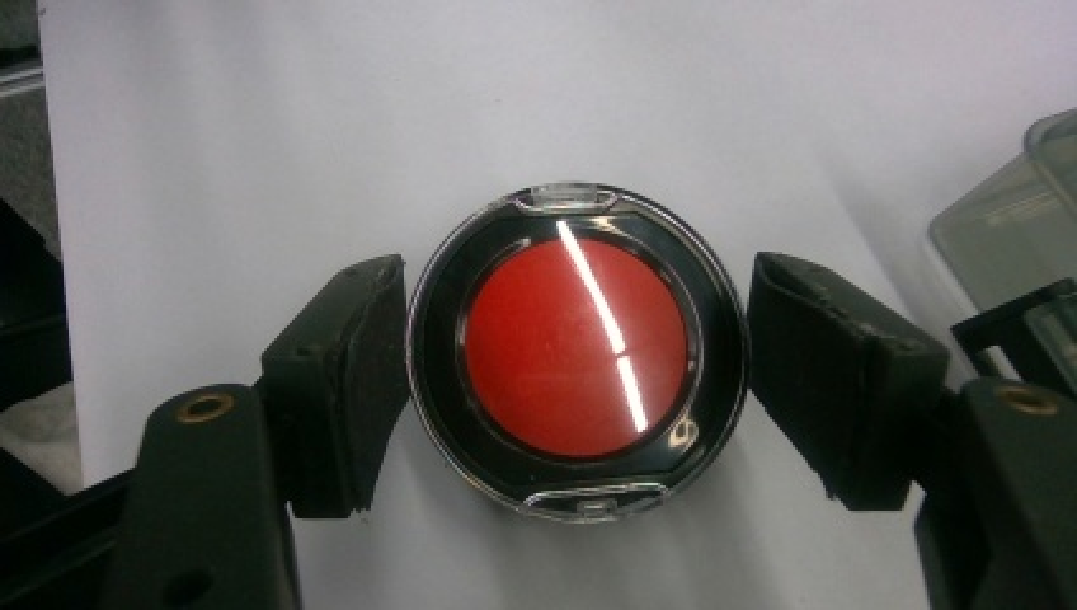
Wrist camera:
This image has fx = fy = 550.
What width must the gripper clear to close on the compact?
54 mm
